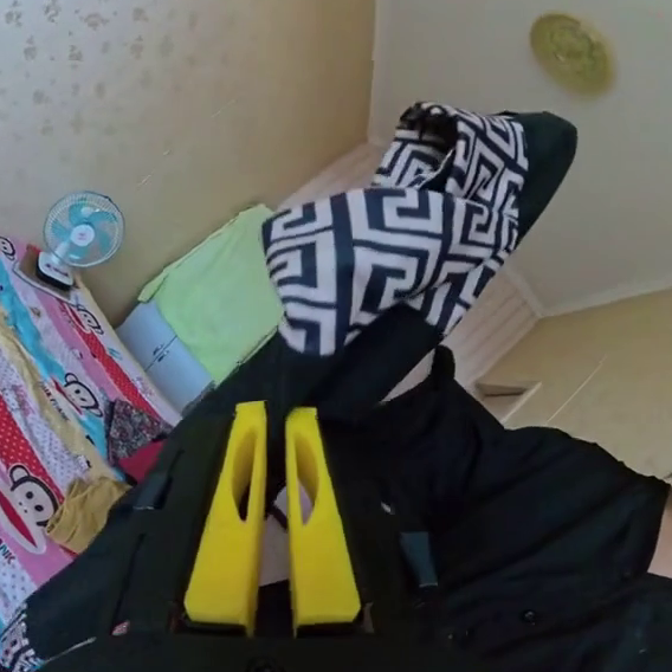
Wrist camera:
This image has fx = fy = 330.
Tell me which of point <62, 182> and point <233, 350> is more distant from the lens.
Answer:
point <233, 350>
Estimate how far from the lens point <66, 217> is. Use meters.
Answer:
1.054m
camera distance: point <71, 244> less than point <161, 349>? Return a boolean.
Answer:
true
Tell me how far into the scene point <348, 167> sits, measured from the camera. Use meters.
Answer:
2.562m
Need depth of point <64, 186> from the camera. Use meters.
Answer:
1.104m
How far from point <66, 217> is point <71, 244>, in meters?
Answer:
0.122m
